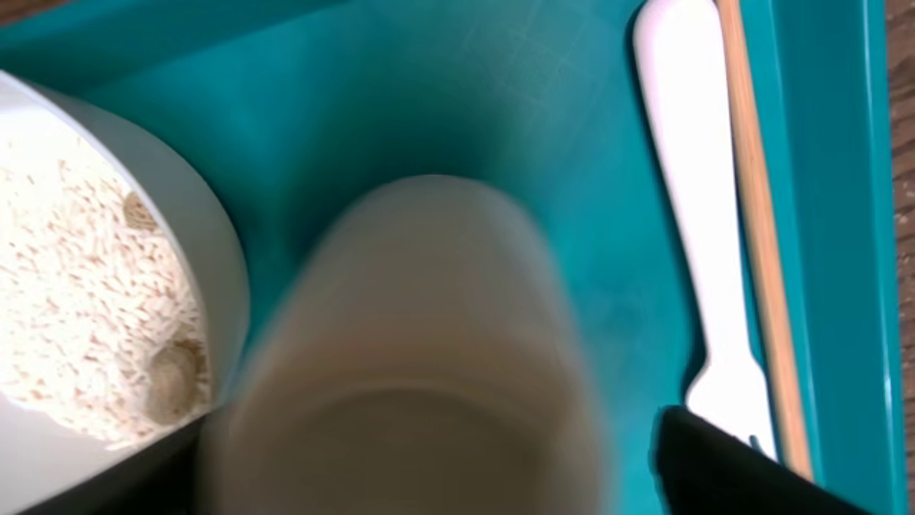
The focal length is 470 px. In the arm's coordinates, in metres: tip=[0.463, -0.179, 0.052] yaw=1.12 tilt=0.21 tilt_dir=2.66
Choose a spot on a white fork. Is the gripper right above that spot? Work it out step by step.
White fork: at (678, 42)
Spot straight below the gripper: (455, 327)
Error right in the image ≈ 0.055 m
Error up in the image ≈ 0.081 m
Image right, in the arm's axes = (cos(yaw), sin(yaw)) = (cos(1.12), sin(1.12)) = (0.436, 0.900)
Image up, in the arm's axes = (-sin(yaw), cos(yaw)) = (-0.900, 0.436)
Move = error right · image right + error up · image up = 0.055 · (0.436, 0.900) + 0.081 · (-0.900, 0.436) = (-0.049, 0.085) m
New position = tip + move = (0.463, -0.179) + (-0.049, 0.085) = (0.414, -0.094) m
Distance to move = √((-0.049)² + 0.085²) = 0.098 m
Lined up (within 0.02 m)? 0.098 ≥ 0.02, so no
